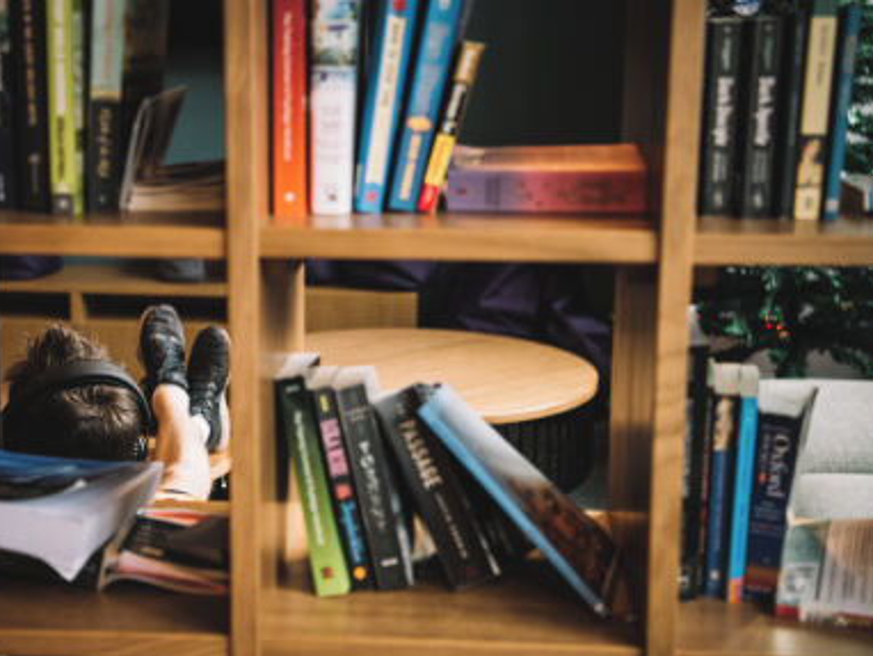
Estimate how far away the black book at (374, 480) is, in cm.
105.5
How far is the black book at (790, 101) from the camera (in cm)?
96.6
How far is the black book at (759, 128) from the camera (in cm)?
97.1
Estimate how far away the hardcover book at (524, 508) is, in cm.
105.4
